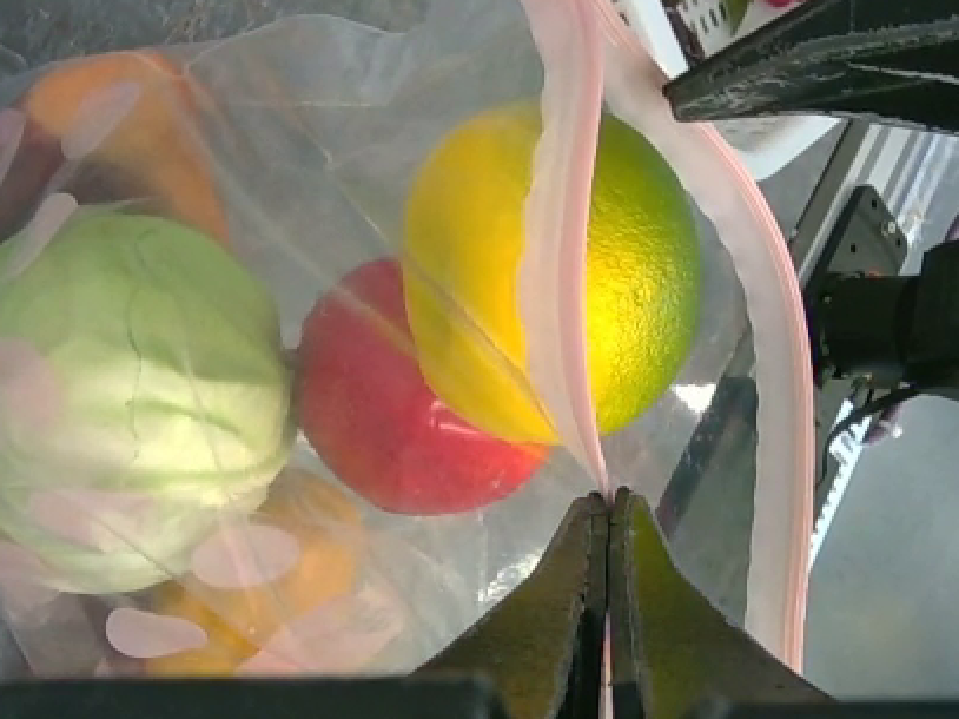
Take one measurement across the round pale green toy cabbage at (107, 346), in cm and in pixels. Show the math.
Real span: about 9.7 cm
Edge pixels: (91, 206), (135, 587)
Span in the image = sqrt((135 - 91)^2 + (587 - 206)^2) = 384 px
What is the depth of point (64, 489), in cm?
21.3
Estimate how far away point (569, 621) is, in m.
0.09
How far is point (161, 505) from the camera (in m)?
0.22
